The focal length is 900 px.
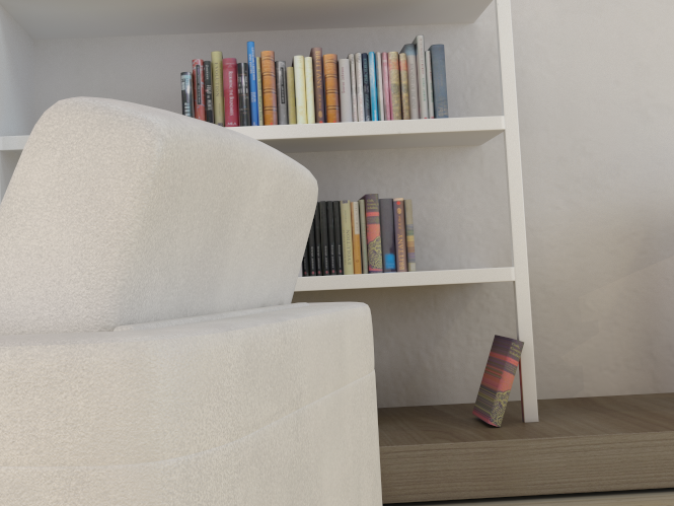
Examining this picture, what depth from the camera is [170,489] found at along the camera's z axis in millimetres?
826

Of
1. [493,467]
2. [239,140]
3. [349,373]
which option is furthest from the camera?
[493,467]

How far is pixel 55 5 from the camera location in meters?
2.74

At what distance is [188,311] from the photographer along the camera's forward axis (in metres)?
1.12

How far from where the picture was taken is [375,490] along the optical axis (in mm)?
1471

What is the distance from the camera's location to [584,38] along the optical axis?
3282 millimetres

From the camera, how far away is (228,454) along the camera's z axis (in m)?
0.89

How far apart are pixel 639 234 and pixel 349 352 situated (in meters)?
2.20

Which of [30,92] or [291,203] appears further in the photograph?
[30,92]

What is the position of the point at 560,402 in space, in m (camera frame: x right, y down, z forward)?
(0.76, 0.51, 3.14)

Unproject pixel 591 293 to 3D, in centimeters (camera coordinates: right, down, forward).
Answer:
(90, 14, 325)

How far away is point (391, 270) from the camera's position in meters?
2.80

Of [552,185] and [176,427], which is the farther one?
[552,185]

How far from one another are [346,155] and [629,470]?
1.38 meters

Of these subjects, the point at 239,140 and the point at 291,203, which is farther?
the point at 291,203

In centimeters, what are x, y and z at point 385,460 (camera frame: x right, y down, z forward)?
(13, 56, 246)

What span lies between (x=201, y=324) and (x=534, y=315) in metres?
2.43

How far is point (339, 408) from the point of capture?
1285 millimetres

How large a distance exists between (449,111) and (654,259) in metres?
0.90

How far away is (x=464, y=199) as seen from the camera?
322 centimetres

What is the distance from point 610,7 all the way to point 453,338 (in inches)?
52.4

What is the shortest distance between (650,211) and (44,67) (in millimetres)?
2222

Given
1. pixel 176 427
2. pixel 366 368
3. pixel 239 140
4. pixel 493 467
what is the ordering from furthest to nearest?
pixel 493 467 → pixel 366 368 → pixel 239 140 → pixel 176 427
